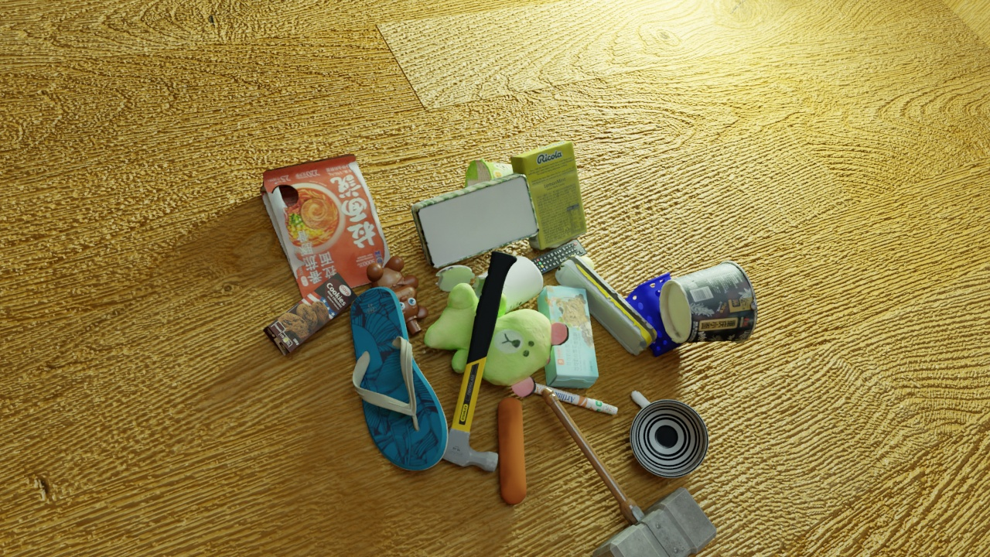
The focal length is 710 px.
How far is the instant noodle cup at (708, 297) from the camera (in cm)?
116.0
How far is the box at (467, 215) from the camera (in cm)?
121.9
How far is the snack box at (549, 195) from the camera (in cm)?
129.8
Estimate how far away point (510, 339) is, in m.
1.073
